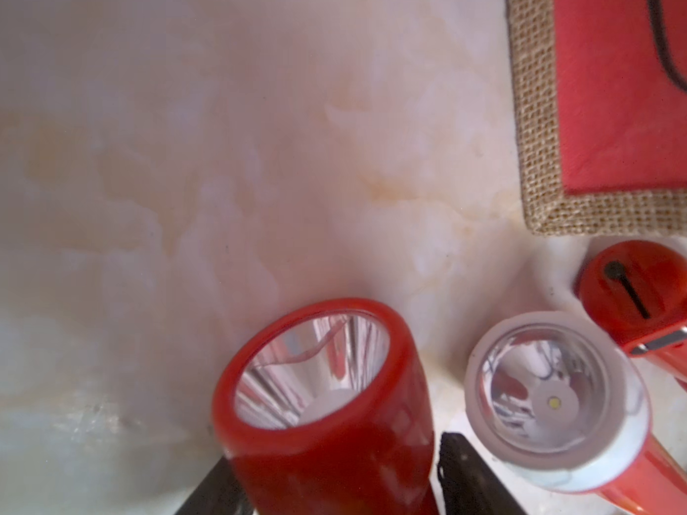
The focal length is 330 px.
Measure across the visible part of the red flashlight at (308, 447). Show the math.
Physical size ~ 4.6 cm
Edge pixels: (227, 457), (433, 433)
Apparent size = sqrt((433 - 227)**2 + (457 - 433)**2) = 207 px
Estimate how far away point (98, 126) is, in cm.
6.9
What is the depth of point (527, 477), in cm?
9.2
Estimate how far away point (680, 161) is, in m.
0.085
